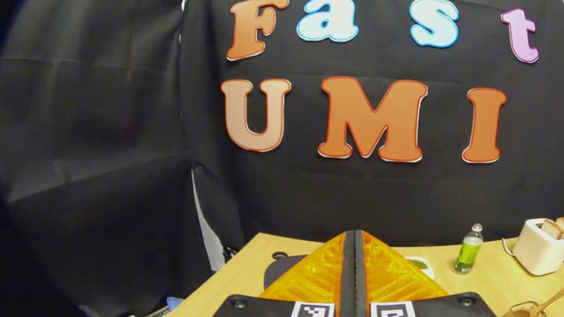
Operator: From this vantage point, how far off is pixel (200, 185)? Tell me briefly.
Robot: Pixel (200, 185) is at a depth of 116.5 cm.
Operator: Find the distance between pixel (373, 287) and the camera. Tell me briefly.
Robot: Pixel (373, 287) has a depth from the camera of 8.7 cm.
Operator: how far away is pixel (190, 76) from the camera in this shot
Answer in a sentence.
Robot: From where the picture was taken, pixel (190, 76) is about 103.4 cm away.
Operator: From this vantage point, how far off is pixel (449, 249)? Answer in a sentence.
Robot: The distance from the camera to pixel (449, 249) comes out to 69.7 cm.
